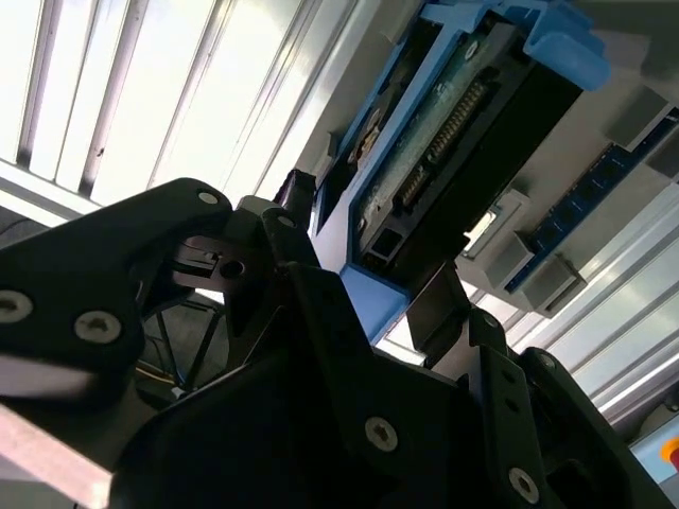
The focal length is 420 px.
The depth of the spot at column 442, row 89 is 4.5 in.
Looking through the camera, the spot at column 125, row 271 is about 2.9 in away.
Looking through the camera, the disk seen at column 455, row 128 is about 4.1 in away.
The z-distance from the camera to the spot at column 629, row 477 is 3.3 in.
